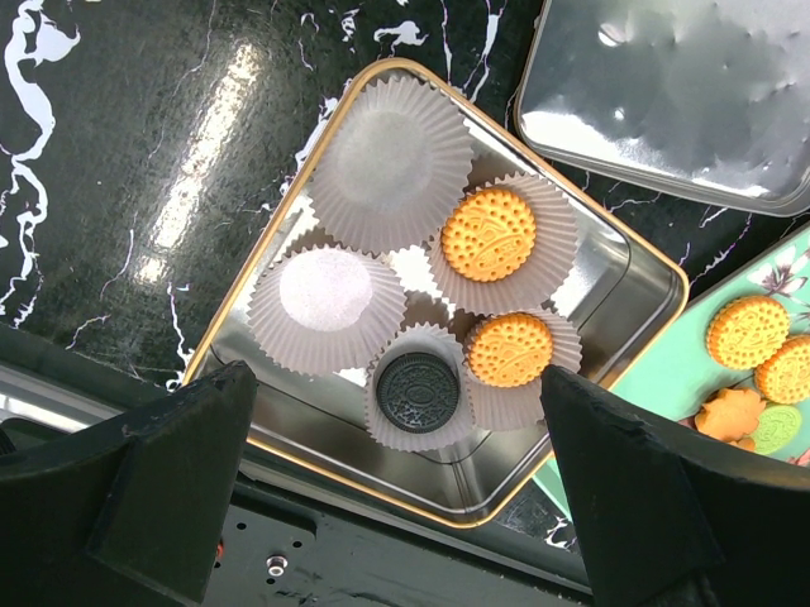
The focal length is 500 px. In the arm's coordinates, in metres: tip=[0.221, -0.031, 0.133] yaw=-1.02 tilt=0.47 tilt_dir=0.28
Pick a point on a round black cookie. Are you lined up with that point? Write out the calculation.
Round black cookie: pixel (418, 386)
Where the gripper would land: (375, 263)
Gap right in the image ≈ 0.024 m
Gap up in the image ≈ -0.073 m
Image right, in the arm's axes = (cos(yaw), sin(yaw)) = (cos(-1.02), sin(-1.02)) = (0.523, -0.852)
Image up, in the arm's axes = (-sin(yaw), cos(yaw)) = (0.852, 0.523)
Move = gap right * image right + gap up * image up = 0.024 * (0.523, -0.852) + (-0.073) * (0.852, 0.523) = (-0.050, -0.059) m
New position = tip + move = (0.221, -0.031) + (-0.050, -0.059) = (0.171, -0.090) m
Length of the move = sqrt((-0.050)^2 + (-0.059)^2) = 0.077 m
Lined up (within 0.02 m)? 0.077 >= 0.02, so no
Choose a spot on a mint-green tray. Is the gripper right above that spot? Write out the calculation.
Mint-green tray: pixel (676, 373)
Where the gripper would land: (375, 263)
Gap right in the image ≈ 0.194 m
Gap up in the image ≈ -0.085 m
Image right, in the arm's axes = (cos(yaw), sin(yaw)) = (cos(-1.02), sin(-1.02)) = (0.523, -0.852)
Image up, in the arm's axes = (-sin(yaw), cos(yaw)) = (0.852, 0.523)
Move = gap right * image right + gap up * image up = 0.194 * (0.523, -0.852) + (-0.085) * (0.852, 0.523) = (0.029, -0.210) m
New position = tip + move = (0.221, -0.031) + (0.029, -0.210) = (0.250, -0.241) m
Length of the move = sqrt(0.029^2 + (-0.210)^2) = 0.212 m
Lined up (within 0.02 m)? 0.212 >= 0.02, so no
